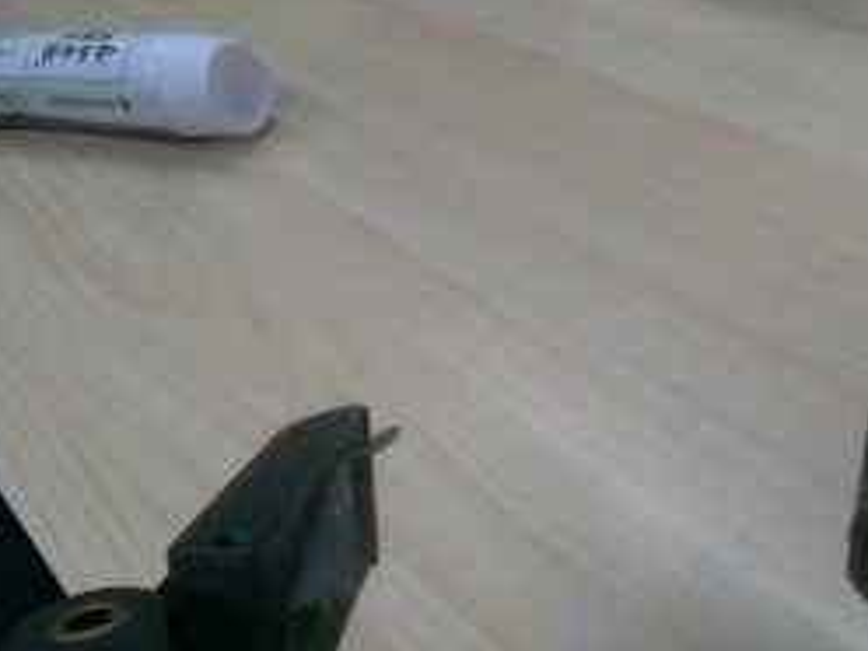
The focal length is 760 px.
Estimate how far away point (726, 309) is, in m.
0.168
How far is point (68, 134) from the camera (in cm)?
26.4
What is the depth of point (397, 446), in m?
0.164
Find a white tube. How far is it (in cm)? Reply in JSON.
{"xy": [152, 82], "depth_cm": 22.3}
